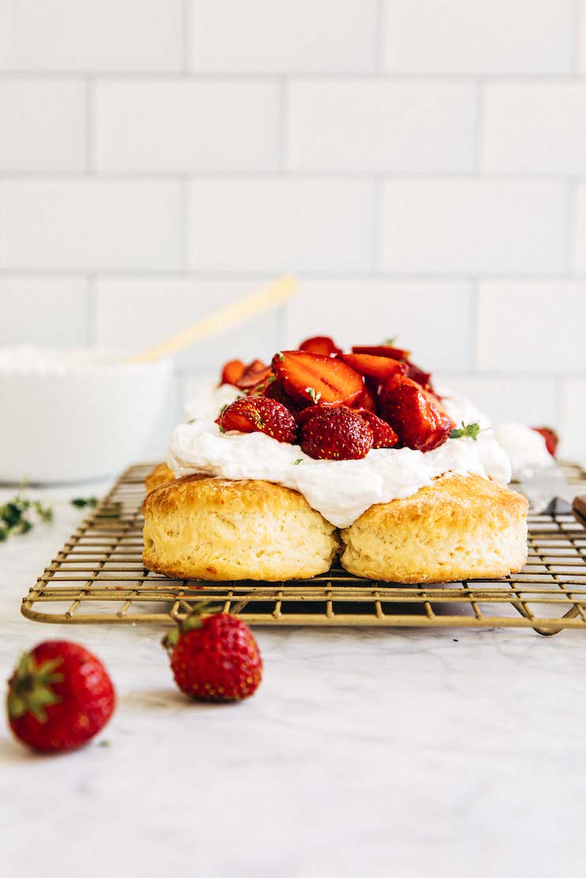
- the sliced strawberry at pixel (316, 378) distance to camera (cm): 59
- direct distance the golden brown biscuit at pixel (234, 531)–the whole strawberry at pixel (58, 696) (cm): 12
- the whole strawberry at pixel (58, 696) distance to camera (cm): 44
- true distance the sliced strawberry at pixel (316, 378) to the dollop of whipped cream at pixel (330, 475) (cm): 6
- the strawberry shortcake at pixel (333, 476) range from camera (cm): 54
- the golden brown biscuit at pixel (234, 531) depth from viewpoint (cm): 54
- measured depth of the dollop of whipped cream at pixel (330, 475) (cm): 54
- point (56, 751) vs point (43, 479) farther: point (43, 479)
